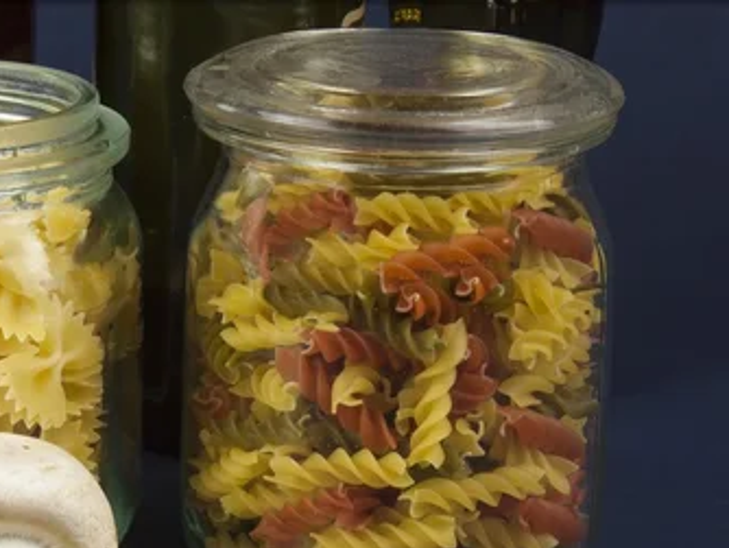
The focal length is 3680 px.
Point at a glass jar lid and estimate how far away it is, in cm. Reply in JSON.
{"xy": [402, 97], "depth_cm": 91.3}
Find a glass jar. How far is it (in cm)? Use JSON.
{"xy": [398, 324], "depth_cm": 89.3}
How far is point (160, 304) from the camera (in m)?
1.053
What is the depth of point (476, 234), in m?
0.890
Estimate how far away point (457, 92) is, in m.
0.911
